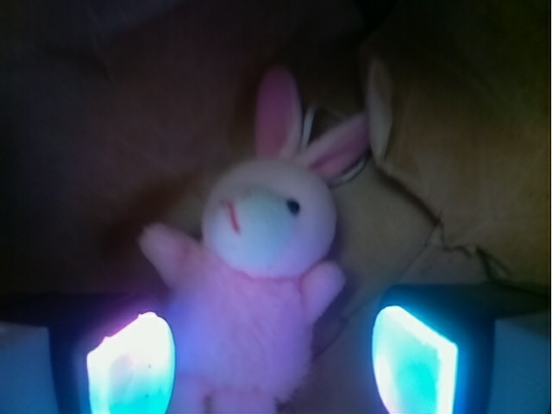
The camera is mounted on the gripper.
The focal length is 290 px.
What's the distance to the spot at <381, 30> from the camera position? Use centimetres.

9.6 centimetres

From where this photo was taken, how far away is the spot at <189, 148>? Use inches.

3.8 inches

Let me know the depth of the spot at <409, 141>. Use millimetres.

94 millimetres

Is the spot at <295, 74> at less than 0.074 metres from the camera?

No

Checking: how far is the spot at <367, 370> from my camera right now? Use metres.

0.091 metres

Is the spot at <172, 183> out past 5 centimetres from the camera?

Yes

